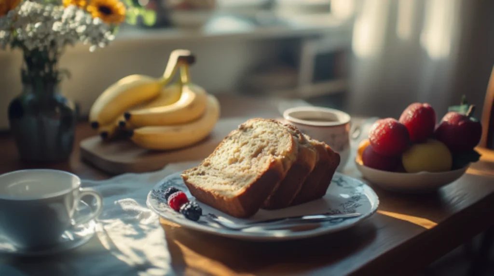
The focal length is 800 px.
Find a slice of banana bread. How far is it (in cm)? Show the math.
Location: (243, 168)
Edges: (199, 200), (289, 132)
Apparent span = sqrt((289 - 199)**2 + (200 - 132)**2) = 113 px
Actual span ~ 11.9 cm
Distance from the camera = focal length * actual span / apparent span = 800 * 11.9 / 113 = 84.2 cm
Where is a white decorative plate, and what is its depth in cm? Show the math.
Location: (332, 202)
Edges: (150, 208), (376, 208)
Apparent span = 376 - 150 = 226 px
Actual span ~ 23.6 cm
Distance from the camera = focal length * actual span / apparent span = 800 * 23.6 / 226 = 83.5 cm
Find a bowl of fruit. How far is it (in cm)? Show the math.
Location: (420, 148)
Edges: (357, 167), (481, 130)
Apparent span = sqrt((481 - 357)**2 + (167 - 130)**2) = 129 px
Actual span ~ 15.0 cm
Distance from the camera = focal length * actual span / apparent span = 800 * 15.0 / 129 = 93.0 cm
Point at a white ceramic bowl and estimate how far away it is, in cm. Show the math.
Location: (409, 179)
Edges: (362, 175), (463, 174)
Apparent span = sqrt((463 - 362)**2 + (175 - 174)**2) = 101 px
Actual span ~ 11.5 cm
Distance from the camera = focal length * actual span / apparent span = 800 * 11.5 / 101 = 91.1 cm
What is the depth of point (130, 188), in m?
0.927
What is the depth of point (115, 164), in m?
1.014
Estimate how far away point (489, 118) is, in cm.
118.8
